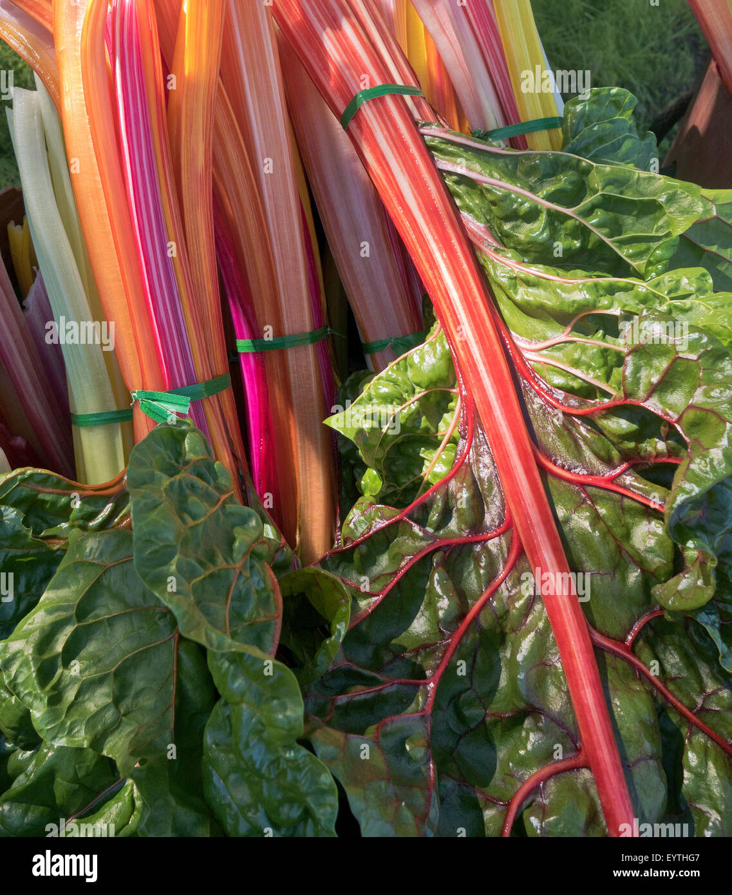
Along the camera's viewing axis, the green twist tie near column 282, row 341 is 53.9 centimetres out.
The surface at column 43, row 128 sits 52.3 centimetres from the camera.
The surface at column 382, row 110 sits 51.1 centimetres from the camera.
Seen from the camera, the surface at column 487, row 239 lies at a depth of 50.7 centimetres.
Along the camera's viewing axis, the surface at column 603, row 472 is 47.0 centimetres out.
The vector from the green twist tie near column 282, row 341 to the surface at column 43, row 128 has a length of 16.2 centimetres.
